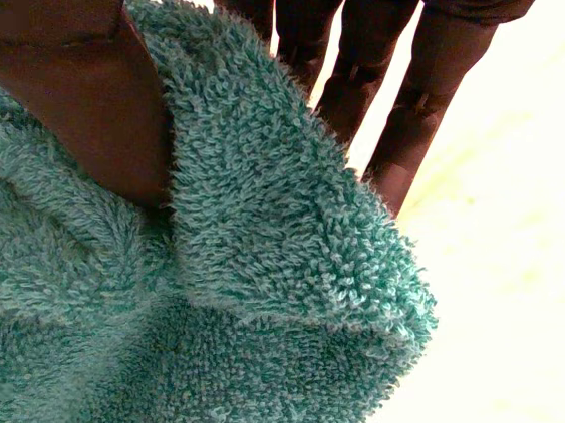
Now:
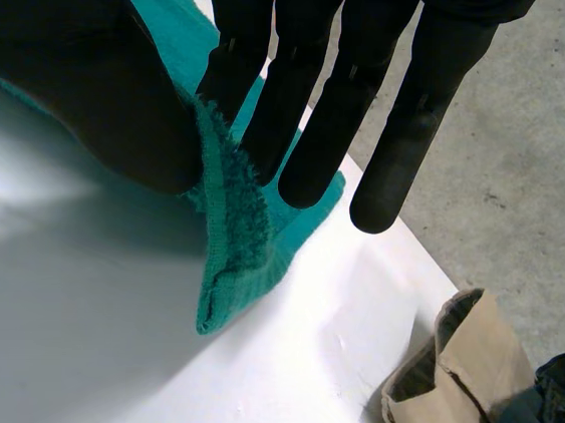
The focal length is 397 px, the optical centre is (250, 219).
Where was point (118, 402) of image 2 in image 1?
out of view
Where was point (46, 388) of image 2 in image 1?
out of view
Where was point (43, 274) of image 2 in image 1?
out of view
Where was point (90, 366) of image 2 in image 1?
out of view
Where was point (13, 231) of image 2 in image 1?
out of view
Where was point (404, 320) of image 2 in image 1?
out of view
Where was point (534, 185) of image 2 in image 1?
out of view
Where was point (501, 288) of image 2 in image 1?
out of view
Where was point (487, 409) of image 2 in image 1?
out of view
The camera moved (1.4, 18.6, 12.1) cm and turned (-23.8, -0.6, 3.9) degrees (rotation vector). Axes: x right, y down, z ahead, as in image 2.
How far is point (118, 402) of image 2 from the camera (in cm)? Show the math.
In image 1: out of view, so can't triangulate
Depth ≈ 12.2 cm
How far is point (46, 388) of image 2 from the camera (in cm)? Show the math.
In image 1: out of view, so can't triangulate
Depth ≈ 11.1 cm
